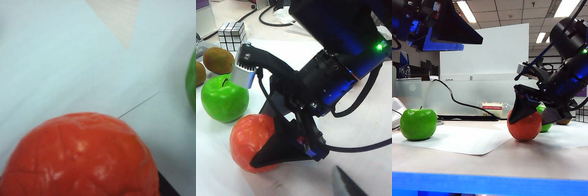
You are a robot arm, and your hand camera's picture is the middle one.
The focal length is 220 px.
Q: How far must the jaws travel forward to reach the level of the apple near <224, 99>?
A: 0.22 m
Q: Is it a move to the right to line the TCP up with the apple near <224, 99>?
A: no
